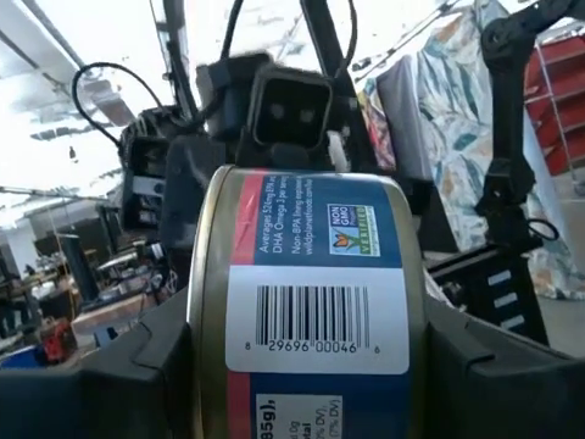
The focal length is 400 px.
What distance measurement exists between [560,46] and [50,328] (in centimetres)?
631.9

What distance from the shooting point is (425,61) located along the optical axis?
3326mm

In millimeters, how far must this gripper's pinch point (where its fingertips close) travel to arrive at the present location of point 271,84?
158

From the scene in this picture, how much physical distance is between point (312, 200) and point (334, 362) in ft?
0.12

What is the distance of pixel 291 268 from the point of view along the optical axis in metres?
0.08

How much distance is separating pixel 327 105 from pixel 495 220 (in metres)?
0.65

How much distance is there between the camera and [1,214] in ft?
15.61

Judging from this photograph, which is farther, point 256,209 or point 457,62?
point 457,62

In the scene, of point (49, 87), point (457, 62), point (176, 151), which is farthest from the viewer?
point (49, 87)

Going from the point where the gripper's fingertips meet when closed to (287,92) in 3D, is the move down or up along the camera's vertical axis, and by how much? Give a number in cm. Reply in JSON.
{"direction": "up", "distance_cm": 9.5}

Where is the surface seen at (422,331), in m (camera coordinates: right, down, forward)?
(0.025, 0.022, 0.080)

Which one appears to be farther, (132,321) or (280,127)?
(132,321)

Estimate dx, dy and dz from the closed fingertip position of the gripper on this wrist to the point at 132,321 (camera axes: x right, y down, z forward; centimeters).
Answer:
(-69.3, 42.0, 153.3)

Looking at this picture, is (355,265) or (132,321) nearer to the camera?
(355,265)

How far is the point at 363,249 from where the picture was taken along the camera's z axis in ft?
0.27

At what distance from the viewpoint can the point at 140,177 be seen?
0.689ft

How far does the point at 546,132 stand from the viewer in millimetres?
4449

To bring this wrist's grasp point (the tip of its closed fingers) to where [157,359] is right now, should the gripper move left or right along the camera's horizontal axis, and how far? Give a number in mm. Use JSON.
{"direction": "left", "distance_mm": 22}

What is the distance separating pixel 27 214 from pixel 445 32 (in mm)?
5147

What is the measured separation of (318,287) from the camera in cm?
7.6

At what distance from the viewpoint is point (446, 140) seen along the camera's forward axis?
332.7 centimetres

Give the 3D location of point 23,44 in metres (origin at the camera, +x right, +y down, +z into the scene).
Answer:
(-2.629, -1.716, 3.626)

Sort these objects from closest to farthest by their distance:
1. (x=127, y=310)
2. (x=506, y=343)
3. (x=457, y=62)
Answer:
(x=506, y=343) < (x=127, y=310) < (x=457, y=62)

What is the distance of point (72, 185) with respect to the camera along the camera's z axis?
16.067ft

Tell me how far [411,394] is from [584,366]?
31 mm

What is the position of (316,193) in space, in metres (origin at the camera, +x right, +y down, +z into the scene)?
(0.005, -0.006, 0.091)

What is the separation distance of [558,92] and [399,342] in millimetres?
5215
